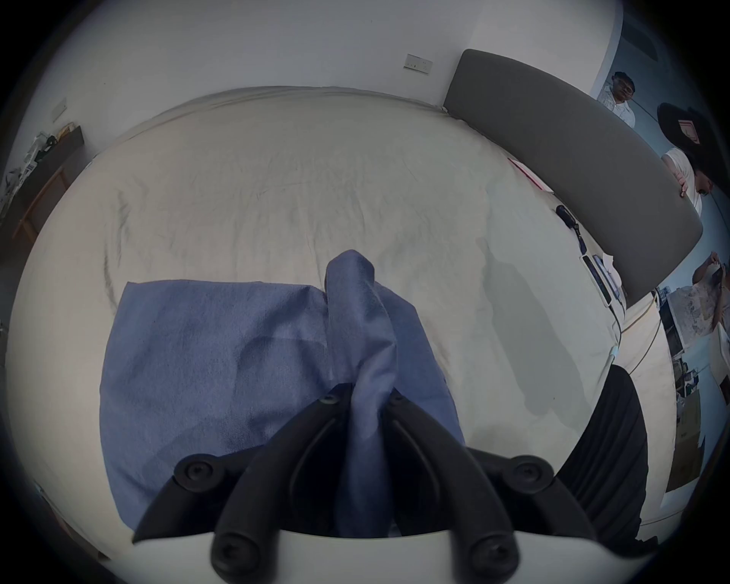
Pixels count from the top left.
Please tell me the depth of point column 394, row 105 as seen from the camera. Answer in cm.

69.6 cm

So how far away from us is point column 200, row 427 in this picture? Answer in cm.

9.2 cm

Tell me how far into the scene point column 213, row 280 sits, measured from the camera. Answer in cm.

16.5 cm

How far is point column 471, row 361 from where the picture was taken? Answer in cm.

17.6 cm

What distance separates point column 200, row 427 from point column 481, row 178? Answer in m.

0.598 m

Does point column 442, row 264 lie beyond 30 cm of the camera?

no

